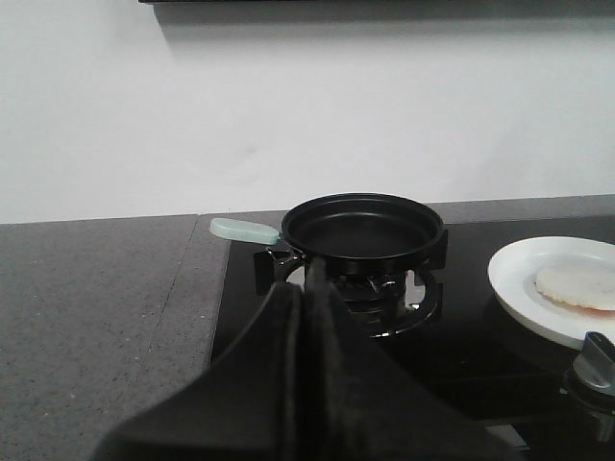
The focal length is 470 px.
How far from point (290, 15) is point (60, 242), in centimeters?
45.9cm
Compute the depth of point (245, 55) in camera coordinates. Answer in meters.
0.678m
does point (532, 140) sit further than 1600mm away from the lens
no
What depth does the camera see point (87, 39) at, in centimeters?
65.0cm
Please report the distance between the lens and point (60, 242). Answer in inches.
26.7in
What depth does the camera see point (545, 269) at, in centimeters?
53.5cm
